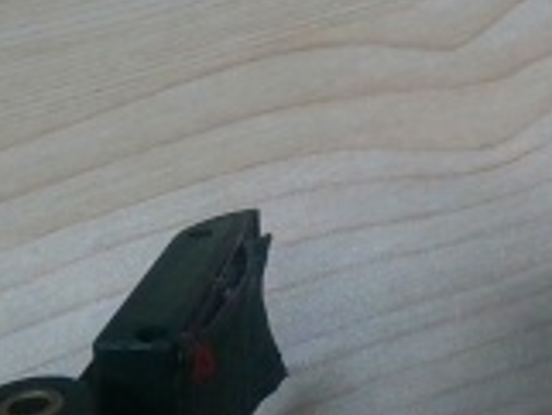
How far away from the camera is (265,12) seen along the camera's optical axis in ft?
0.534

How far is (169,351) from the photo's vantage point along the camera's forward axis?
7.1cm

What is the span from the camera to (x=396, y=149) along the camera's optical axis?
0.456 feet

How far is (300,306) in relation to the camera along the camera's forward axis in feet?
0.414

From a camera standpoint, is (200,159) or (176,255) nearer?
(176,255)

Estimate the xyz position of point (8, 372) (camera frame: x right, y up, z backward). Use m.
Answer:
(-0.044, -0.028, -0.130)

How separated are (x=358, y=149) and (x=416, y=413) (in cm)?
5.1

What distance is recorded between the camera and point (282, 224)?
0.135 meters

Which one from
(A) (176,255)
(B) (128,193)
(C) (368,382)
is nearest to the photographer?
(A) (176,255)

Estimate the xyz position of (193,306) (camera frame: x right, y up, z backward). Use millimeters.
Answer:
(-8, -10, -78)

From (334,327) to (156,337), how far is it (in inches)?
2.11

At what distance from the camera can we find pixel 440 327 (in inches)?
4.71

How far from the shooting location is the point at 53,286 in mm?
137

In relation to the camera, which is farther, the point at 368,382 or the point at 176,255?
the point at 368,382

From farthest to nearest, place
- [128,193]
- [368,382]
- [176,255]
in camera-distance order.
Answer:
[128,193] → [368,382] → [176,255]

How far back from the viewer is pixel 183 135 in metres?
0.150

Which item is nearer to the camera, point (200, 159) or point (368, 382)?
point (368, 382)

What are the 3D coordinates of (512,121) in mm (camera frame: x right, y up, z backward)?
(45, 16, -138)

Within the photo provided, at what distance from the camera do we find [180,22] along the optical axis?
16.5 centimetres

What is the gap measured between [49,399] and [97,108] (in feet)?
0.310

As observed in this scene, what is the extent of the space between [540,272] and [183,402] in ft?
0.240

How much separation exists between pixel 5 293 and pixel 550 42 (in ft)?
0.372

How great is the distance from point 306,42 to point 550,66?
5.0cm
